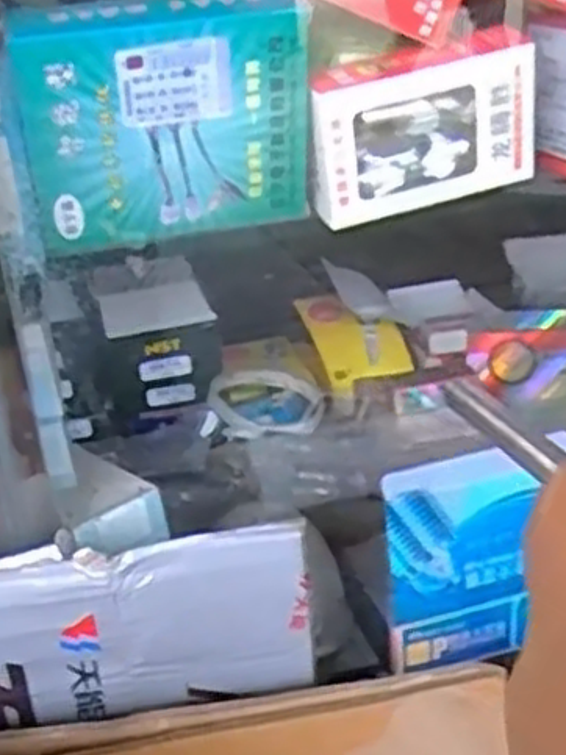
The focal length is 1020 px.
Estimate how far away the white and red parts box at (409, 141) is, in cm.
51.0
